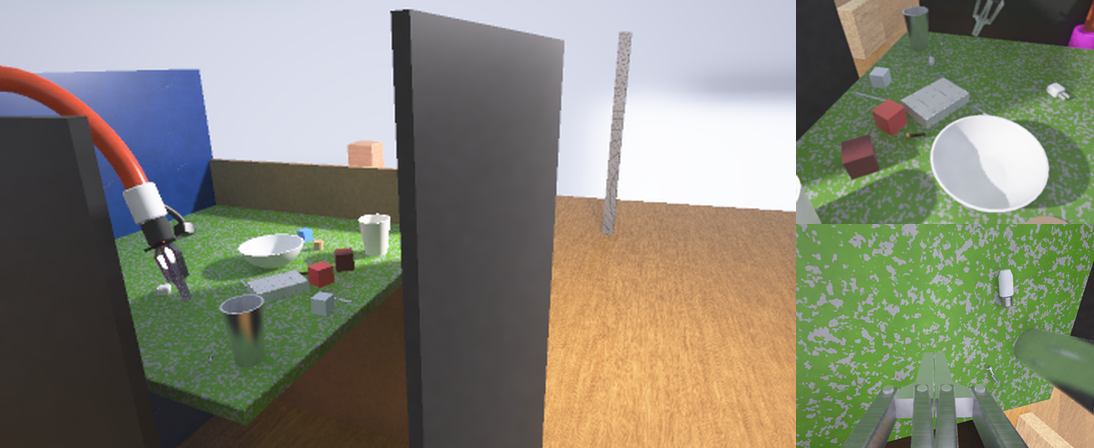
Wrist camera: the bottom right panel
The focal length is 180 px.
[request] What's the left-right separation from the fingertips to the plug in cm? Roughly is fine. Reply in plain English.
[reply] 8 centimetres right, more or less.
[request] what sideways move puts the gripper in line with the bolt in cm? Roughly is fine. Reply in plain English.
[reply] Maybe 7 centimetres right.
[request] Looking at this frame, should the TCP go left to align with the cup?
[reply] No
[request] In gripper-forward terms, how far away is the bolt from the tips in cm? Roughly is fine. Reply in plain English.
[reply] 10 centimetres in the pointing direction.
